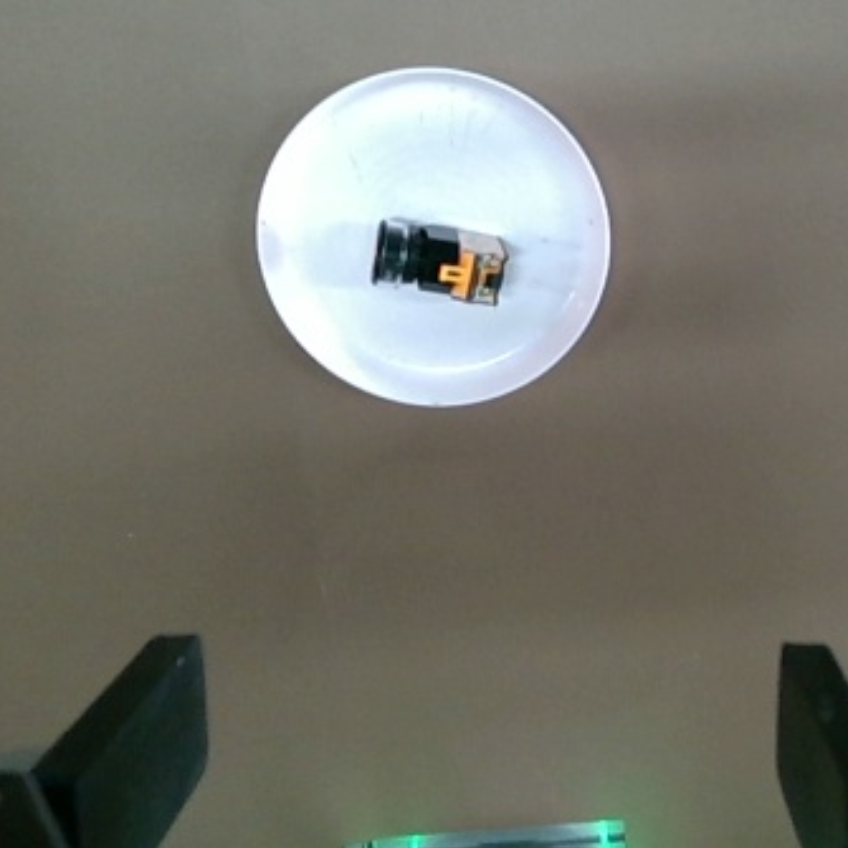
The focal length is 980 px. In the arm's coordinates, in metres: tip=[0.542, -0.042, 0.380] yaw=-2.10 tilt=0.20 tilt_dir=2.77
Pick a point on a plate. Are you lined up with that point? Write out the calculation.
Plate: pixel (434, 148)
Going straight down, the gripper lands at: (513, 201)
Offset right in the image ≈ -0.040 m
Offset up in the image ≈ 0.030 m
Image right, in the arm's axes = (cos(yaw), sin(yaw)) = (cos(-2.10), sin(-2.10)) = (-0.505, -0.863)
Image up, in the arm's axes = (-sin(yaw), cos(yaw)) = (0.863, -0.505)
Move = offset right × image right + offset up × image up = -0.040 × (-0.505, -0.863) + 0.030 × (0.863, -0.505) = (0.046, 0.019) m
New position = tip + move = (0.542, -0.042) + (0.046, 0.019) = (0.588, -0.023) m
Length of the move = √(0.046² + 0.019²) = 0.050 m
Lined up (within 0.02 m)? 0.050 ≥ 0.02, so no
